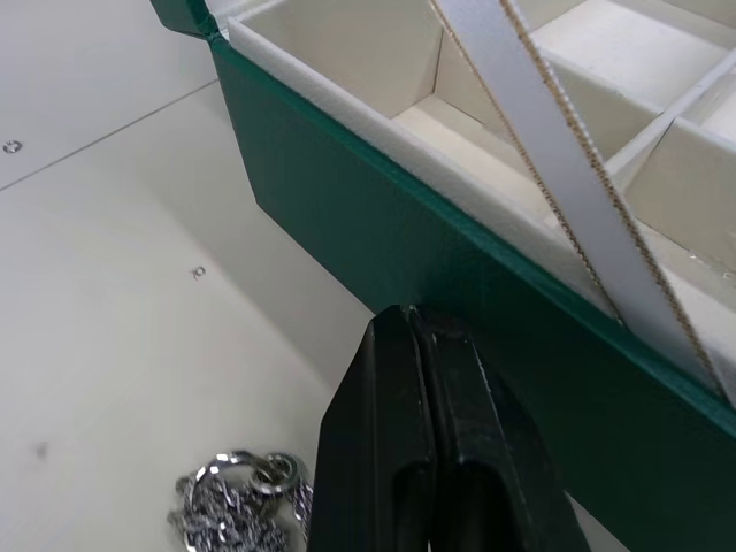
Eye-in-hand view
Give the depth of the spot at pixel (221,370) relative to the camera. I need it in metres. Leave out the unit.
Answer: 0.124
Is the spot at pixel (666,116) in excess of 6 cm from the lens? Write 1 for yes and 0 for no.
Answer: 1
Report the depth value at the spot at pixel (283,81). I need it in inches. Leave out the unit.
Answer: 3.9
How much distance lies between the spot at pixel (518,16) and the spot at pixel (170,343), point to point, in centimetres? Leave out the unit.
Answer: 11.7
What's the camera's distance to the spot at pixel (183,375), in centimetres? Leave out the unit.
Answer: 12.3
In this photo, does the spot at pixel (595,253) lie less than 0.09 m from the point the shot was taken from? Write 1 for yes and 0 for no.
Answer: 1
